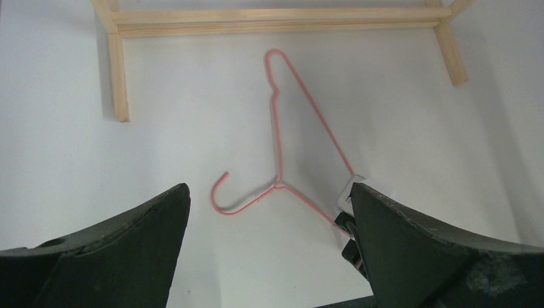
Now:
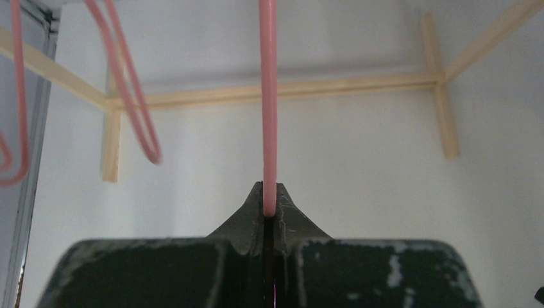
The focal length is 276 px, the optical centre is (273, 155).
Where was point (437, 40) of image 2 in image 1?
out of view
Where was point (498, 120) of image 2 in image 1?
[481, 58]
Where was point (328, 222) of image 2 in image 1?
[363, 142]
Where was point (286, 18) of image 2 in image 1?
out of view
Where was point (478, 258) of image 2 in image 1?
[481, 169]
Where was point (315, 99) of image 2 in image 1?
[339, 26]
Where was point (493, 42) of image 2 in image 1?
out of view
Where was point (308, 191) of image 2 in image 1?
[341, 112]
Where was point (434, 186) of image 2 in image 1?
[444, 110]
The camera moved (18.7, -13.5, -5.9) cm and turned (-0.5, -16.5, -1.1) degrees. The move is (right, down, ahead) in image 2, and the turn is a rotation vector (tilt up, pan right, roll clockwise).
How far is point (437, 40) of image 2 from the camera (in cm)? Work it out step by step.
Match in image 1: out of view, so can't triangulate
Depth ≈ 50.5 cm
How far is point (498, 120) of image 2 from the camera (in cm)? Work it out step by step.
Match in image 1: (481, 58)
Lens distortion: small
Corrected for the turn = (481, 58) rotated by (0.5, 16.5, 1.1) degrees = (650, 28)
Shift in x = 650 - 498 = 152 px
Pixels from centre = 650 - 273 = 377 px
Depth = (focal length * move right - pixels from centre * move ahead) / shift = (276 * 18.7 - 377 * (-5.9)) / 152 = (5161.2 - (-2224.3)) / 152 = 7385.5 / 152 = 48.6 cm
